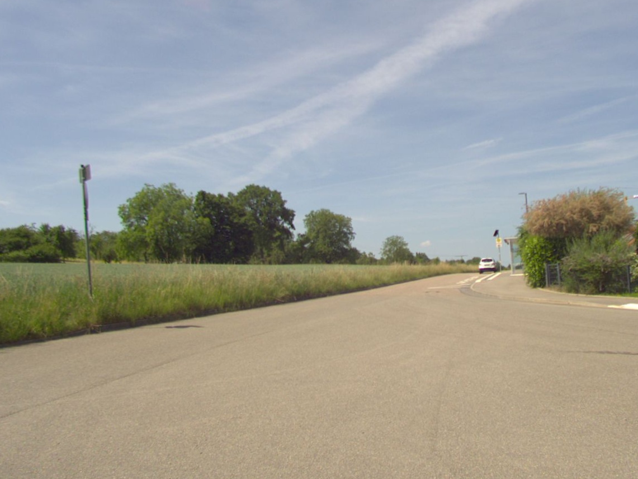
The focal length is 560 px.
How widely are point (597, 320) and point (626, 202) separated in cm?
1226

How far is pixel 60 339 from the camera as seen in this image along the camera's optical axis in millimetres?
11417

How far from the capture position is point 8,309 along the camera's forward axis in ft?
36.9

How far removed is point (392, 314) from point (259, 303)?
5.17 metres

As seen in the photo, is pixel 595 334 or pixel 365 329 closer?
pixel 595 334

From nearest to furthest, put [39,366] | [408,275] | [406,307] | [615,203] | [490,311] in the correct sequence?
[39,366] < [490,311] < [406,307] < [615,203] < [408,275]

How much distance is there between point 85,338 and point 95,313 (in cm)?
75

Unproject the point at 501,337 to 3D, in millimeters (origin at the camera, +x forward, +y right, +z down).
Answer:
(11024, 3711, 1928)

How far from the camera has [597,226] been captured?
78.2 ft

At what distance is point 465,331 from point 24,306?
30.1 ft

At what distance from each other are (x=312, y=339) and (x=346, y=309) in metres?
8.50

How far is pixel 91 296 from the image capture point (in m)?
13.0

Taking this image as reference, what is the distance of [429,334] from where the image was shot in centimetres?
1160

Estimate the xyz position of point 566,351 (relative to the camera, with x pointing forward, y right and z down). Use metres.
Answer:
(9.12, 4.21, 1.84)

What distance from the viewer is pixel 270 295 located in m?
21.1

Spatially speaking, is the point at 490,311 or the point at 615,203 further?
the point at 615,203

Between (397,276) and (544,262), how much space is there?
17.7 metres

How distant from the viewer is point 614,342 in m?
10.2

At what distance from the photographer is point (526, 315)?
15.6m

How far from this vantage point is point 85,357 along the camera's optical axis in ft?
30.2

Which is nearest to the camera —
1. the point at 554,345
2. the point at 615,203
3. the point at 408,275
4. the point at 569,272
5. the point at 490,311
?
the point at 554,345

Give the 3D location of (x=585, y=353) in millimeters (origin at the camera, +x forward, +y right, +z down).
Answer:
(8870, 4419, 1846)

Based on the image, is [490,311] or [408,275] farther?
[408,275]
